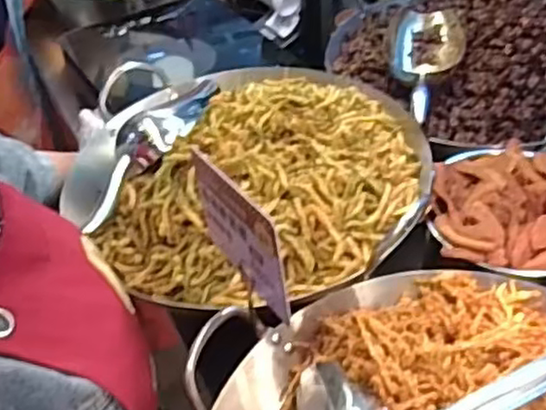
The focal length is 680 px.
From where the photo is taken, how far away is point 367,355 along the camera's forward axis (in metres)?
0.55

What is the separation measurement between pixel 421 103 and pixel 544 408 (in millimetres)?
359

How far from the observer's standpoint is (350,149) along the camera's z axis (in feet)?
2.31

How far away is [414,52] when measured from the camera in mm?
862

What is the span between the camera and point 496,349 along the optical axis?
54.2 centimetres

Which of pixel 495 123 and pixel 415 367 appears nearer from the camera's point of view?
pixel 415 367

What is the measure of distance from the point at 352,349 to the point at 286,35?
24.17 inches

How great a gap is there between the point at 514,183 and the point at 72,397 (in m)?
0.47

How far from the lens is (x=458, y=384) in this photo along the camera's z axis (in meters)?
0.52

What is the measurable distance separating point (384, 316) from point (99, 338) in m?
0.24

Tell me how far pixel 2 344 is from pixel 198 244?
0.26 metres

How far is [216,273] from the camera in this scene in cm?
64.4

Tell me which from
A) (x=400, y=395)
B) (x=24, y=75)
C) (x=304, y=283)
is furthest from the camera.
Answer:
(x=24, y=75)

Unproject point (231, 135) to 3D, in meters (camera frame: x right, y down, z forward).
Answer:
(-0.042, -0.070, 0.689)

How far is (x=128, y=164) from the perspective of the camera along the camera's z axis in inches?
29.03

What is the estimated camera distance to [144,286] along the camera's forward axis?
0.69m

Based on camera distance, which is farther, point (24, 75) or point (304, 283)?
point (24, 75)

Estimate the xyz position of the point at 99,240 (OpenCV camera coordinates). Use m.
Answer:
(-0.176, 0.036, 0.705)

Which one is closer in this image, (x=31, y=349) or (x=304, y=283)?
(x=31, y=349)

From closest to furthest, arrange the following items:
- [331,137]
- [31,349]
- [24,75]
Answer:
[31,349] < [331,137] < [24,75]

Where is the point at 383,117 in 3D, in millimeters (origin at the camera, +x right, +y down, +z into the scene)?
(125, -100, 772)

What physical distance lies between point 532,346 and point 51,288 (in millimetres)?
372

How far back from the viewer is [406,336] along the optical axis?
571 mm
